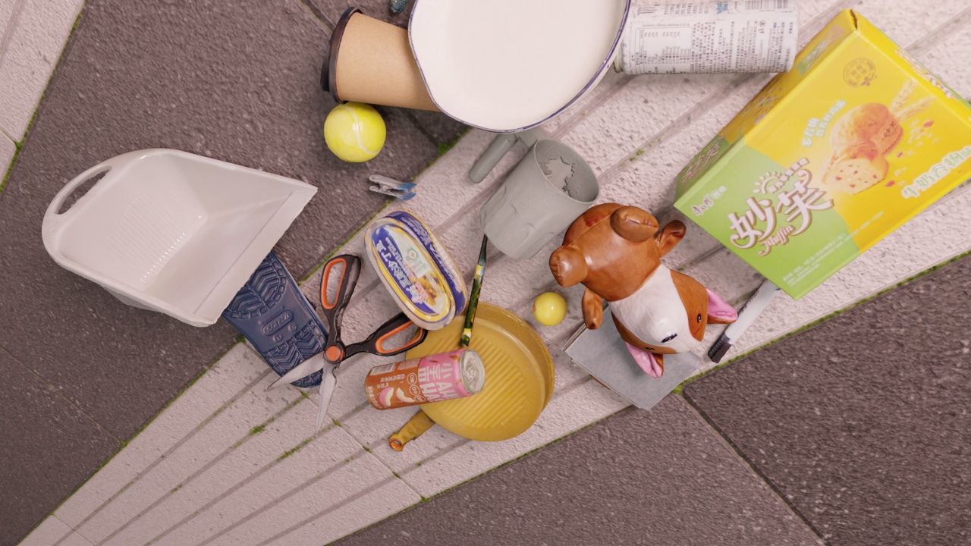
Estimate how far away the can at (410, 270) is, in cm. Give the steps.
Opposite edges: (379, 218), (451, 321)
Actual size: about 14.7 cm
Size in the image = sqrt((451 - 379)^2 + (321 - 218)^2) = 126 px
Focal length: about 700 px
Depth = focal length * actual size / size in the image = 700 * 14.7 / 126 = 81.7 cm
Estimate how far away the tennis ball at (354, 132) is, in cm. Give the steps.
Opposite edges: (323, 132), (386, 132)
Actual size: about 6.8 cm
Size in the image = 386 - 323 = 63 px
Depth = focal length * actual size / size in the image = 700 * 6.8 / 63 = 75.6 cm
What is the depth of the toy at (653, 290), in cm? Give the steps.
Opposite edges: (593, 206), (688, 352)
Actual size: about 18.1 cm
Size in the image = sqrt((688 - 593)^2 + (352 - 206)^2) = 174 px
Depth = focal length * actual size / size in the image = 700 * 18.1 / 174 = 72.8 cm
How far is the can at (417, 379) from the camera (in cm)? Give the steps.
Opposite edges: (365, 390), (484, 369)
Actual size: about 15.0 cm
Size in the image = sqrt((484 - 365)^2 + (390 - 369)^2) = 121 px
Depth = focal length * actual size / size in the image = 700 * 15.0 / 121 = 86.8 cm
